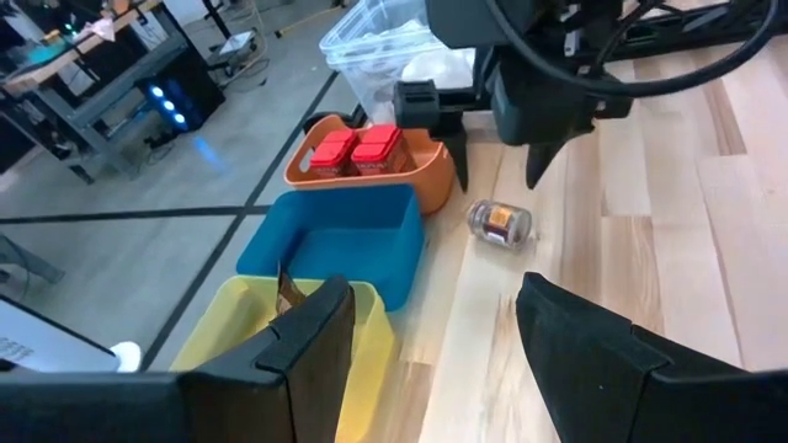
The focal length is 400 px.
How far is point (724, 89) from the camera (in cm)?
47.8
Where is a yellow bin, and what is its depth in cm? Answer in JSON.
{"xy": [241, 309], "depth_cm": 44.5}
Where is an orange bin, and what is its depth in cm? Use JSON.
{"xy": [431, 177], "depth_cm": 45.3}
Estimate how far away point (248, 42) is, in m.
4.51
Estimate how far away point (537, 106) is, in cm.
24.8
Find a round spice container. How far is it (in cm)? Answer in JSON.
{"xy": [499, 222], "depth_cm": 40.9}
